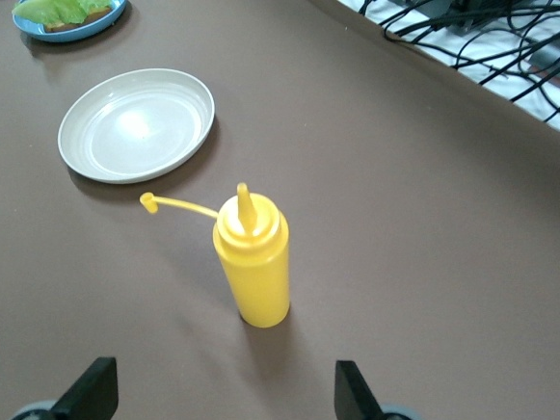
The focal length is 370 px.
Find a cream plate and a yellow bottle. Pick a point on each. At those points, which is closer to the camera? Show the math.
Cream plate: at (136, 125), depth ~ 48.7 cm
Yellow bottle: at (253, 261), depth ~ 22.4 cm
Depths: 22.4 < 48.7
Closer to the camera: yellow bottle
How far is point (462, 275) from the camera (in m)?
0.348
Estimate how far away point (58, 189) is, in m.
0.450
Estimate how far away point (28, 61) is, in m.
0.600
